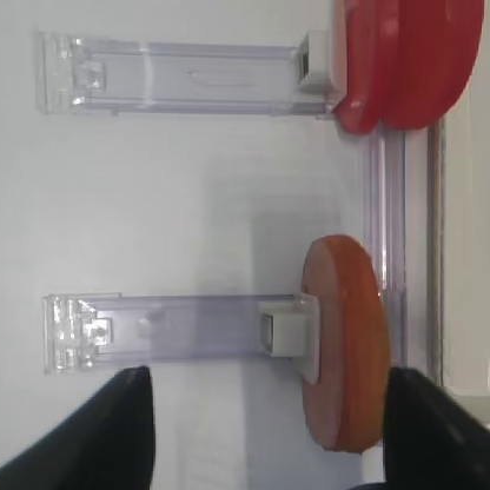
lateral and vertical gripper move to the tomato slice at <442, 30> (mm): 72 right, then 70 up
TCP to the tomato slice at <442, 30> along tool axis (mm): 152
